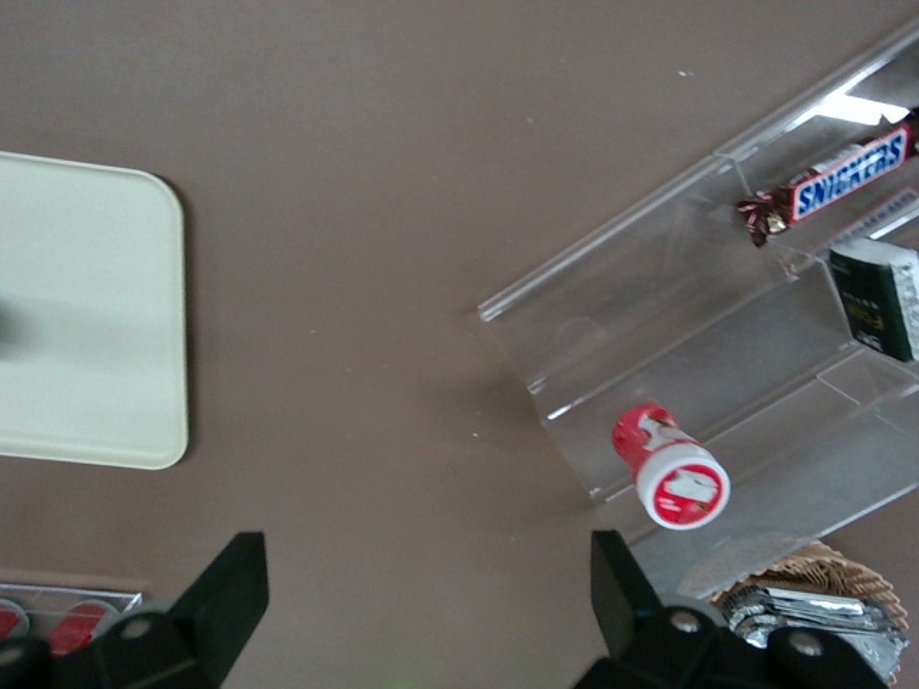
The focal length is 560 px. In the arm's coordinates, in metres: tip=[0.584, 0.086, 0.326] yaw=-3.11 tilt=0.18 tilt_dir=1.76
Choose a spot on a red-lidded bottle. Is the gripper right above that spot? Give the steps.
Red-lidded bottle: pixel (671, 467)
Spot straight below the gripper: (444, 290)
Error right in the image ≈ 0.139 m
Error up in the image ≈ -0.079 m
Image right, in the arm's axes = (cos(yaw), sin(yaw)) = (cos(-3.11), sin(-3.11)) = (-1.000, -0.032)
Image up, in the arm's axes = (-sin(yaw), cos(yaw)) = (0.032, -1.000)
Move = error right × image right + error up × image up = 0.139 × (-1.000, -0.032) + (-0.079) × (0.032, -1.000) = (-0.142, 0.075) m
Target = tip + move = (0.584, 0.086) + (-0.142, 0.075) = (0.442, 0.161) m
Length of the move = √((-0.142)² + 0.075²) = 0.161 m
Lined up (within 0.02 m)? 0.161 ≥ 0.02, so no
